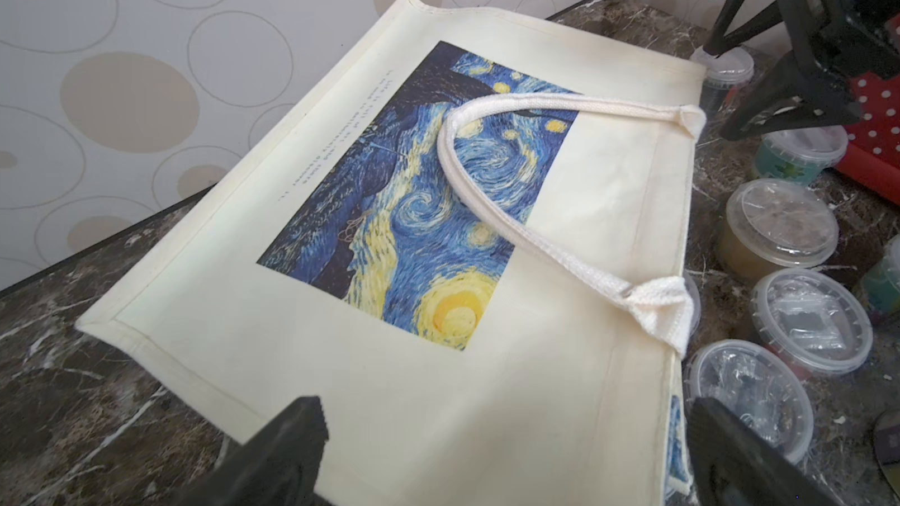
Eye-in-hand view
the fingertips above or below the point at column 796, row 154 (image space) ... below
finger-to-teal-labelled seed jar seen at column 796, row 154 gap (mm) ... 385
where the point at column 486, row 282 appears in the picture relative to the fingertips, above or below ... above
